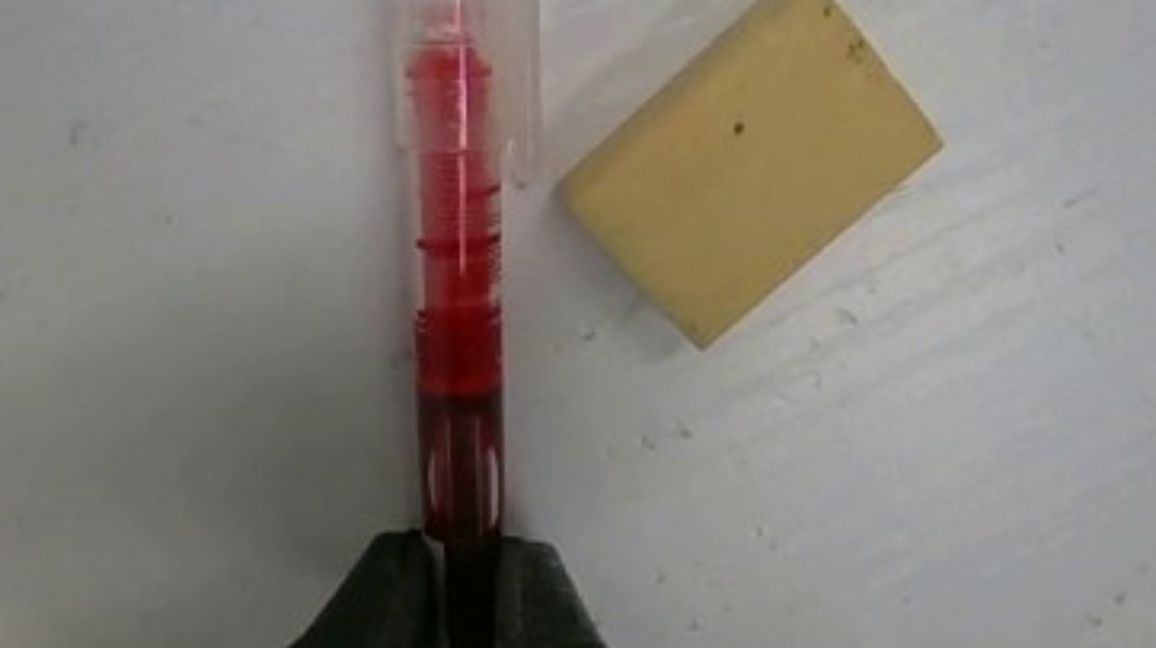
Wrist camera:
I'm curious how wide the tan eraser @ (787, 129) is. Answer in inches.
0.9
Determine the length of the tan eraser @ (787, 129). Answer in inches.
1.2
